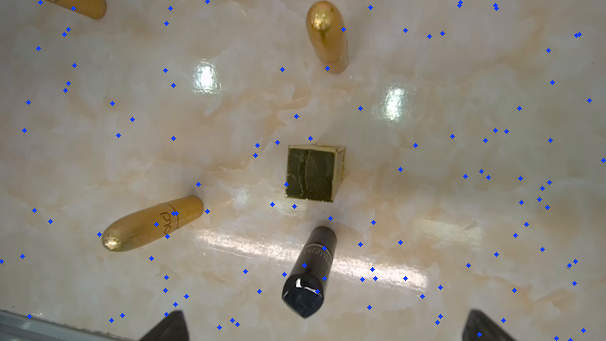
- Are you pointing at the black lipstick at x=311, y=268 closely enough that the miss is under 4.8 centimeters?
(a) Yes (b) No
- (a)
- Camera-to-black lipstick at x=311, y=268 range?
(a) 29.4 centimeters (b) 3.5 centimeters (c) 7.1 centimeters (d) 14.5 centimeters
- (d)
